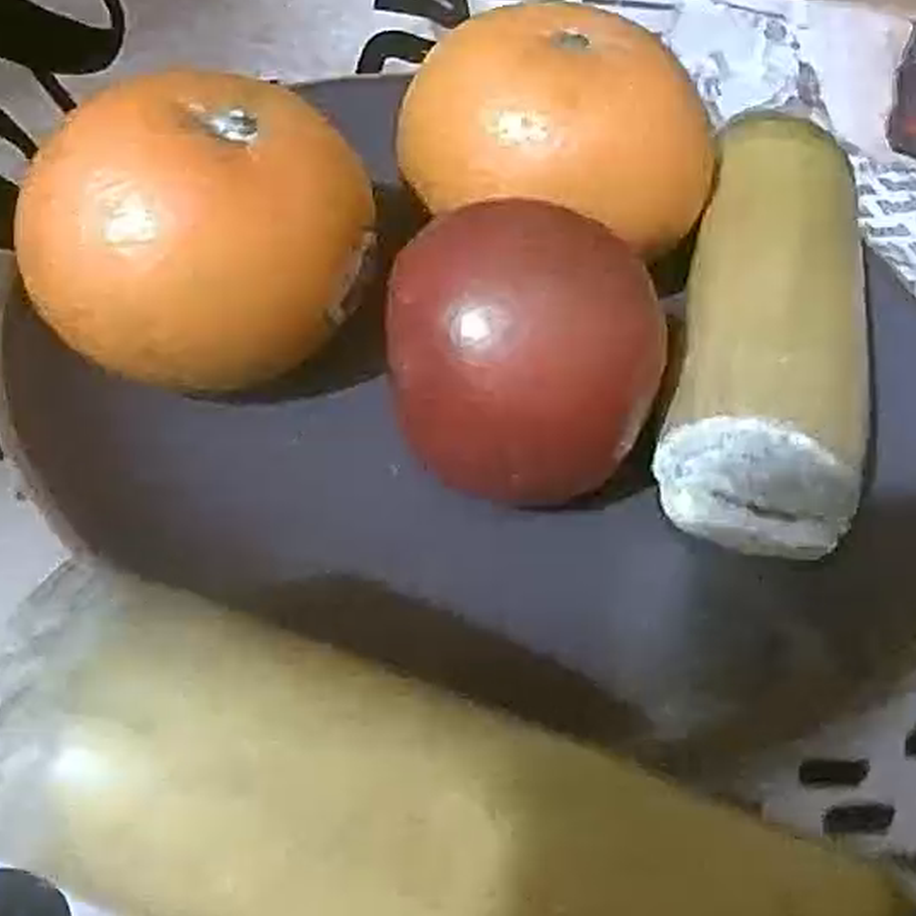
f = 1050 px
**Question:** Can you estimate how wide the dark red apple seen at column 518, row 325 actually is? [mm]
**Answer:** 44

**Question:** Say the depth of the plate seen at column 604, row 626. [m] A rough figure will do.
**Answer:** 0.17

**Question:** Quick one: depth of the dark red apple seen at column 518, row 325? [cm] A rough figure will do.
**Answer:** 15

